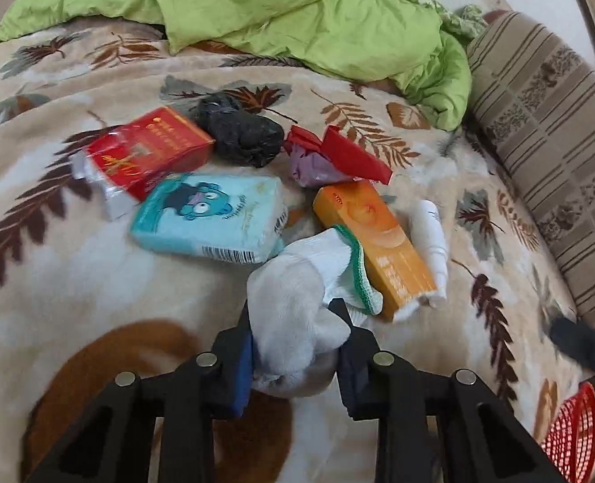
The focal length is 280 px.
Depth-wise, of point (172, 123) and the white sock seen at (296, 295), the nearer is the white sock seen at (296, 295).
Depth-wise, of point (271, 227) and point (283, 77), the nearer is point (271, 227).
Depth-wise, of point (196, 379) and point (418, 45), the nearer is point (196, 379).
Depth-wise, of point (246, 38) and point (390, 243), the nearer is point (390, 243).
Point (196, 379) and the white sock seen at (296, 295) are 4.7 cm apart.
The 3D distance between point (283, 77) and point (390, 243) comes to 29.9 cm.
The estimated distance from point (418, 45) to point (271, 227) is 56.6 cm.
